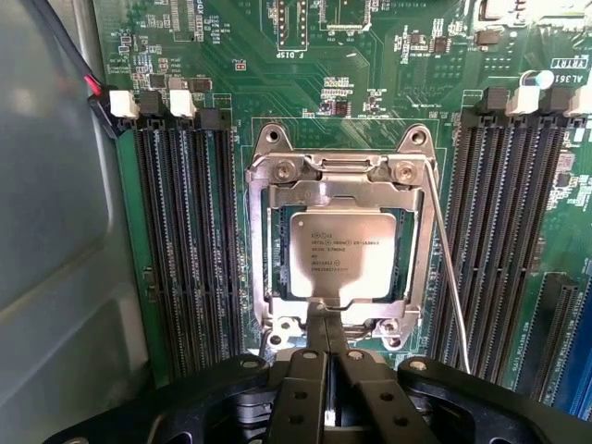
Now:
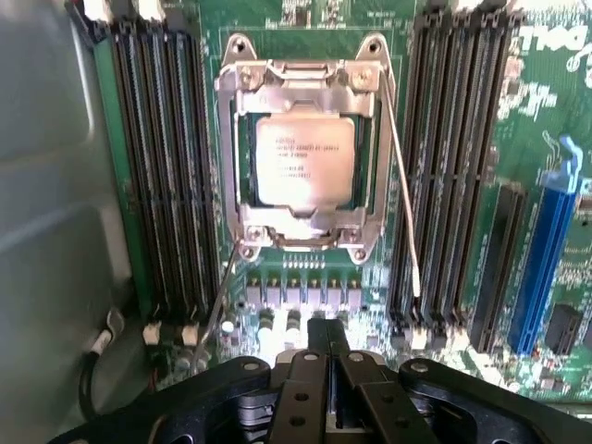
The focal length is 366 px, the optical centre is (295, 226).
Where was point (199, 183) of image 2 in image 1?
[226, 273]
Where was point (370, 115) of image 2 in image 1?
[413, 209]
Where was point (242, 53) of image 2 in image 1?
[277, 143]
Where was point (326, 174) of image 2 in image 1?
[364, 267]
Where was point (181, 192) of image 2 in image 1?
[206, 282]
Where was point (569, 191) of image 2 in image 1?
out of view
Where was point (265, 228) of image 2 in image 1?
[295, 318]
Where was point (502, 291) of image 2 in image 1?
[546, 380]
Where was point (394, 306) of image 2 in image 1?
hidden
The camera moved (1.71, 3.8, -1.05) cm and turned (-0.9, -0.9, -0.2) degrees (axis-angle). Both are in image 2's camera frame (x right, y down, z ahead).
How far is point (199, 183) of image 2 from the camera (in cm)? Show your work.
In image 1: (226, 273)
Lens distortion: small
Corrected for the turn = (226, 273) rotated by (0.9, 0.9, 0.2) degrees = (232, 267)
Disparity in y = 267 - 183 = 84 px
Pixels from centre = 267 - 226 = 41 px
Depth = (focal length * move down - pixels from centre * move ahead) / disparity = (366 * 3.8 - 41 * (-1.05)) / 84 = (1390.8 - (-43.05)) / 84 = 1433.85 / 84 = 17.1 cm
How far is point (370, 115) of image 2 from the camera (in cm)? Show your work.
In image 1: (413, 209)
Lens distortion: small
Corrected for the turn = (413, 209) rotated by (0.9, 0.9, 0.2) degrees = (420, 204)
Disparity in y = 204 - 115 = 89 px
Pixels from centre = 204 - 226 = -22 px
Depth = (focal length * move down - pixels from centre * move ahead) / disparity = (366 * 3.8 - (-22) * (-1.05)) / 89 = (1390.8 - 23.1) / 89 = 1367.7 / 89 = 15.4 cm
